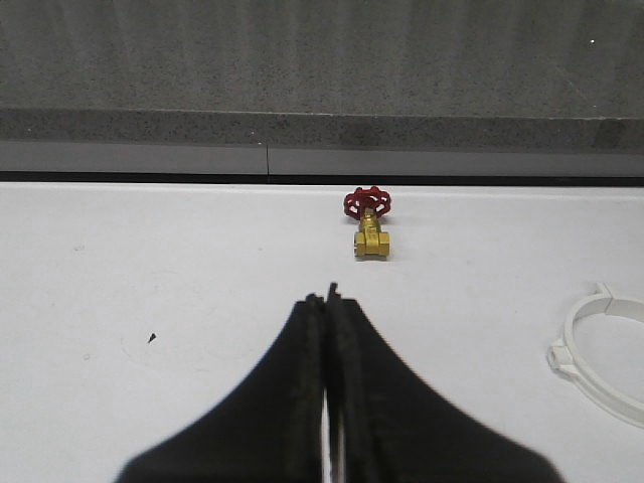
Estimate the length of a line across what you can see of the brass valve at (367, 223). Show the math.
Physical size ≈ 7.2 cm
Endpoints: (367, 189), (367, 255)
Size in the image = 255 − 189 = 66 px
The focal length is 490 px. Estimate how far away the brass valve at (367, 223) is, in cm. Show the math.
Distance = focal length × physical size ÷ size in the image = 490 × 7.2 ÷ 66 = 53.5 cm
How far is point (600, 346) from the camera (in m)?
0.425
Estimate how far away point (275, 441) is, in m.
0.063
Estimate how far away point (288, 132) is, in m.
0.553
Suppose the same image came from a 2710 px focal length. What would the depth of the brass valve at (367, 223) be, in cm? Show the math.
Distance = focal length × physical size ÷ size in the image = 2710 × 7.2 ÷ 66 = 295.6 cm
